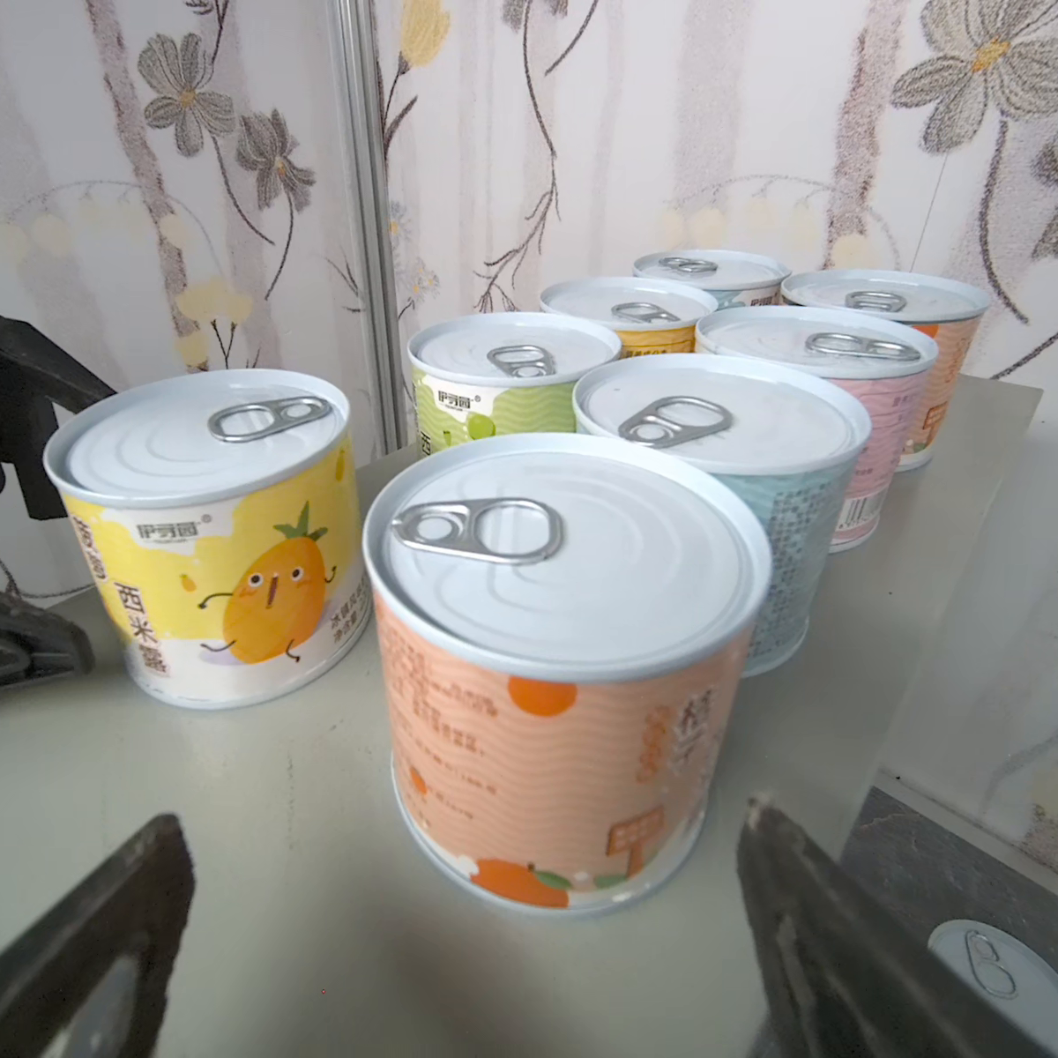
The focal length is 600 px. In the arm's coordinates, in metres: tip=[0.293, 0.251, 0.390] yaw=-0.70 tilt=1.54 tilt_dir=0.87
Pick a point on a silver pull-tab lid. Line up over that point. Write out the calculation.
Silver pull-tab lid: at (431, 526)
Spot straight below the gripper: (462, 970)
Error right in the picture ≈ -0.004 m
Error up in the picture ≈ 0.046 m
Picture right, in the arm's axes = (cos(yaw), sin(yaw)) = (cos(-0.70), sin(-0.70)) = (0.765, -0.644)
Picture up, in the arm's axes = (-sin(yaw), cos(yaw)) = (0.644, 0.765)
Move = error right · picture right + error up · picture up = -0.004 · (0.765, -0.644) + 0.046 · (0.644, 0.765) = (0.027, 0.038) m
Goal = tip + move = (0.293, 0.251) + (0.027, 0.038) = (0.320, 0.289) m
Distance to move = √(0.027² + 0.038²) = 0.047 m
Lined up to begin with (within 0.02 m)? 0.047 ≥ 0.02, so no
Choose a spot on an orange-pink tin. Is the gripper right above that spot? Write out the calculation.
Orange-pink tin: at (566, 560)
Spot straight below the gripper: (462, 970)
Error right in the picture ≈ 0.021 m
Error up in the picture ≈ 0.035 m
Picture right, in the arm's axes = (cos(yaw), sin(yaw)) = (cos(-0.70), sin(-0.70)) = (0.765, -0.644)
Picture up, in the arm's axes = (-sin(yaw), cos(yaw)) = (0.644, 0.765)
Move = error right · picture right + error up · picture up = 0.021 · (0.765, -0.644) + 0.035 · (0.644, 0.765) = (0.039, 0.013) m
Goal = tip + move = (0.293, 0.251) + (0.039, 0.013) = (0.332, 0.264) m
Distance to move = √(0.039² + 0.013²) = 0.041 m
Lined up (within 0.02 m)? 0.041 ≥ 0.02, so no
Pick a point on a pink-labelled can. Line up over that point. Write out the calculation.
Pink-labelled can: at (877, 358)
Spot straight below the gripper: (462, 970)
Error right in the picture ≈ 0.138 m
Error up in the picture ≈ 0.132 m
Picture right, in the arm's axes = (cos(yaw), sin(yaw)) = (cos(-0.70), sin(-0.70)) = (0.765, -0.644)
Picture up, in the arm's axes = (-sin(yaw), cos(yaw)) = (0.644, 0.765)
Move = error right · picture right + error up · picture up = 0.138 · (0.765, -0.644) + 0.132 · (0.644, 0.765) = (0.191, 0.012) m
Goal = tip + move = (0.293, 0.251) + (0.191, 0.012) = (0.484, 0.263) m
Distance to move = √(0.191² + 0.012²) = 0.191 m
Lined up to begin with (within 0.02 m)? 0.191 ≥ 0.02, so no
